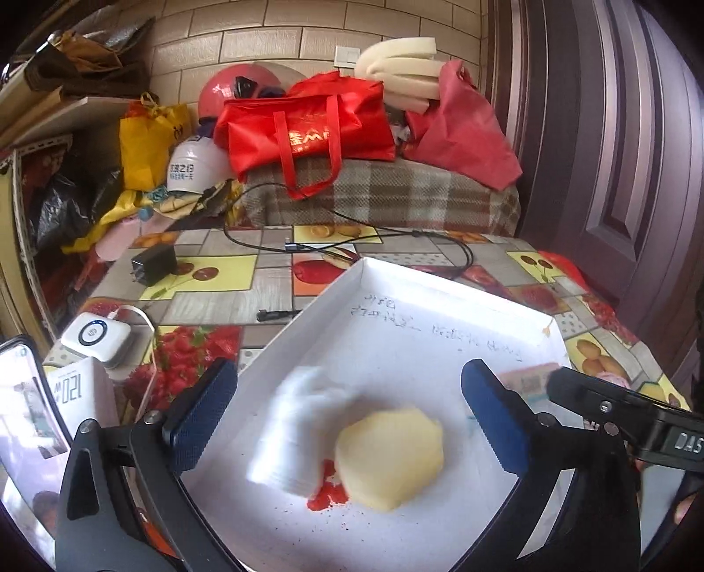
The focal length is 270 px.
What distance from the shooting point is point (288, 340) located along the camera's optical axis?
0.665ft

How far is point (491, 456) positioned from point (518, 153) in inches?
31.97

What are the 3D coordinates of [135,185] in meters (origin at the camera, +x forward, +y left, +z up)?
(0.529, 0.579, 0.280)

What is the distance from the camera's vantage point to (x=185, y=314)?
259 mm

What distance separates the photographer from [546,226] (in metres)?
0.66

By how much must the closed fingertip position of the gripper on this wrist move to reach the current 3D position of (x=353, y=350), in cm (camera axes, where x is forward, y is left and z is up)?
(10.7, -0.6, -2.2)

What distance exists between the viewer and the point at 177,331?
0.24m

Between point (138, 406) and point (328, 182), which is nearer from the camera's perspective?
point (138, 406)

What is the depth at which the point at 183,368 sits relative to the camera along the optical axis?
199 mm

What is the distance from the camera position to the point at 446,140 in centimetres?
53.4

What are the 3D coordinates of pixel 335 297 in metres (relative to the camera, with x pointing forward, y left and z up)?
(0.265, 0.012, -0.010)

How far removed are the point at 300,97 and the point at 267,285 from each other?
1.376 ft

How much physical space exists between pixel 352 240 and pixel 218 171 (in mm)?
423

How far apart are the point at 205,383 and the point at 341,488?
4.43 inches

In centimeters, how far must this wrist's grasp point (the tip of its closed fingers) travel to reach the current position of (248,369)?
7.4

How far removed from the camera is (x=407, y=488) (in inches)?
4.56

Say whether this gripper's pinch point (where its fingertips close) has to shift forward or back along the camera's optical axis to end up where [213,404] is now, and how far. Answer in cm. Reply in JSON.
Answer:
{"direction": "back", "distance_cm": 4.9}

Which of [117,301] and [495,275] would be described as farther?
[495,275]

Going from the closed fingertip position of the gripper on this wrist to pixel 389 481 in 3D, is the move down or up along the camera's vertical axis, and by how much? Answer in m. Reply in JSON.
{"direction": "down", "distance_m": 0.070}

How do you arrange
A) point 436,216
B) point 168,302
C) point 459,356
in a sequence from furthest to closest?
1. point 436,216
2. point 168,302
3. point 459,356

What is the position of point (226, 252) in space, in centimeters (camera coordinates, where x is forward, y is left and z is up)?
(38.9, 18.8, 5.4)

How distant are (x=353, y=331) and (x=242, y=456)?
15.5 centimetres

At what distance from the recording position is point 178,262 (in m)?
0.35

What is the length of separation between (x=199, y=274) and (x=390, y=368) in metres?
0.28

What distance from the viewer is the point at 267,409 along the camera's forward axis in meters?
0.18

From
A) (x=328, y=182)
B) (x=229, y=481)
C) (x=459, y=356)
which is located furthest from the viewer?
(x=328, y=182)

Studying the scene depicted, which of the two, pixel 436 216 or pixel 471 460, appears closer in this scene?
pixel 471 460
